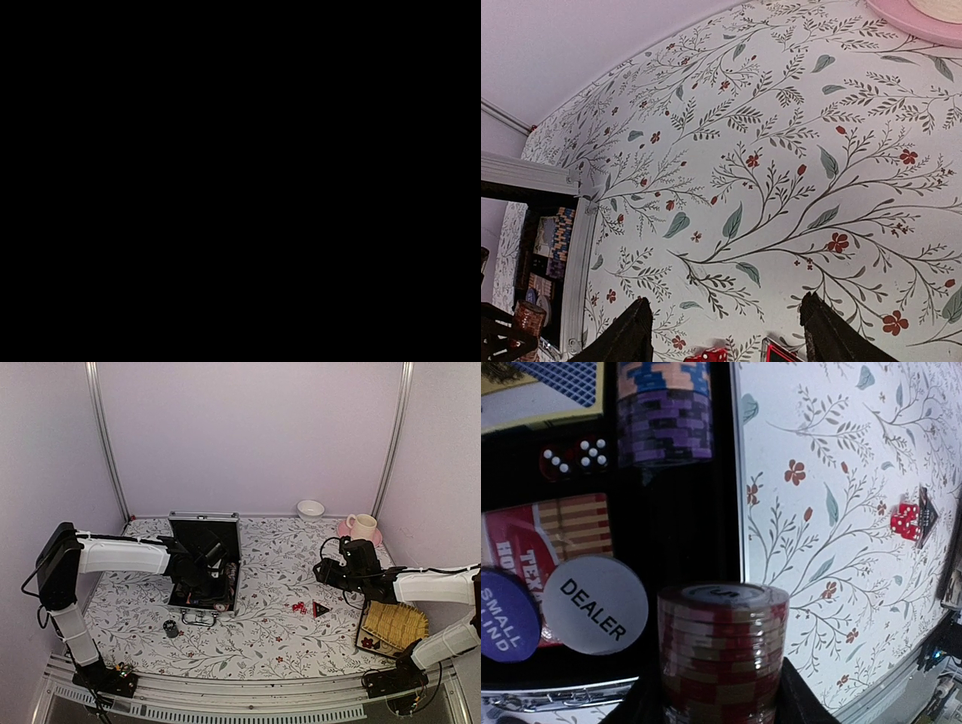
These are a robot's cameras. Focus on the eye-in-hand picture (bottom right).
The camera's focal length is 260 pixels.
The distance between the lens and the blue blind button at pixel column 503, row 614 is 8.0 centimeters.
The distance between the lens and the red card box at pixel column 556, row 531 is 8.9 centimeters.
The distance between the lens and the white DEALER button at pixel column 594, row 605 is 9.6 centimeters.
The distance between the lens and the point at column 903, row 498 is 20.7 centimeters.
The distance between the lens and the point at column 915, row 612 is 27.1 centimeters.
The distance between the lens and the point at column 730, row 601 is 6.7 centimeters.
